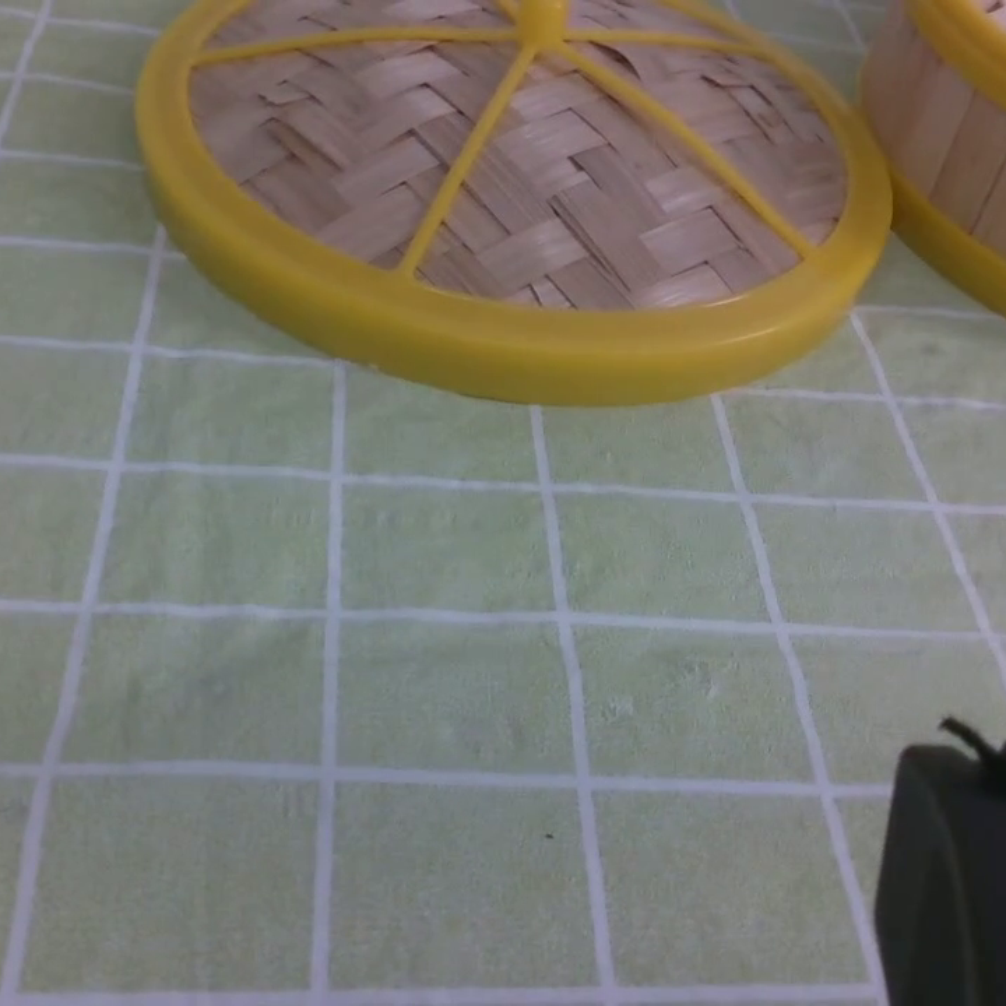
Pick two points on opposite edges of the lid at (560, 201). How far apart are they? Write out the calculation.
Physical size ≈ 21.4 cm
Opposite edges: (158, 201), (887, 201)
Apparent size = 887 − 158 = 729 px
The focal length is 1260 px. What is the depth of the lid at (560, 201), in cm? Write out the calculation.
Depth = focal length × physical size ÷ apparent size = 1260 × 21.4 ÷ 729 = 37.0 cm
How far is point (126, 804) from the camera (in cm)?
23.0
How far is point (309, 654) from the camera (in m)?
0.26
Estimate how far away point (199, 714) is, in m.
0.24
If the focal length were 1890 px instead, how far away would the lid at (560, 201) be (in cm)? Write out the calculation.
Depth = focal length × physical size ÷ apparent size = 1890 × 21.4 ÷ 729 = 55.5 cm
